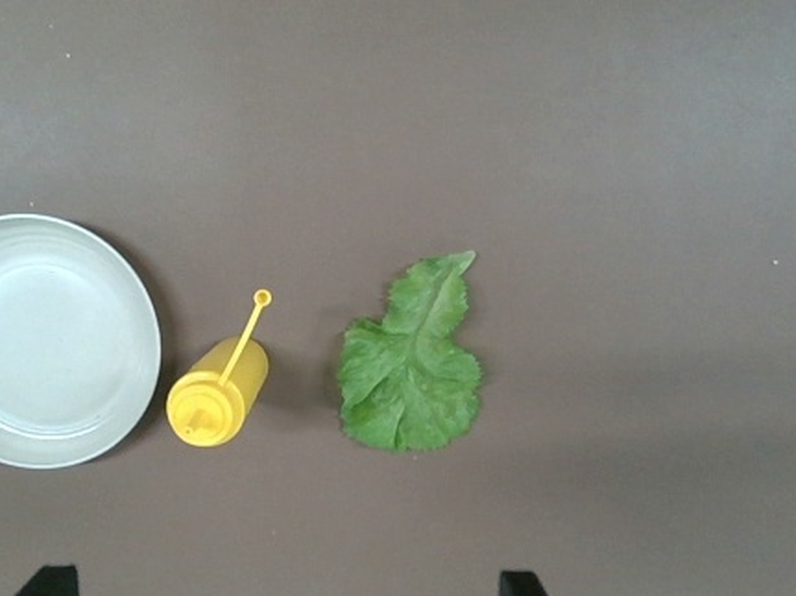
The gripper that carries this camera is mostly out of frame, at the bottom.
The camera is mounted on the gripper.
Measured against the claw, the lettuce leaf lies right.
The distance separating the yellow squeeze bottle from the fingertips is 26.3 centimetres.
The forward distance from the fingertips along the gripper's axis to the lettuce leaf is 39.2 centimetres.
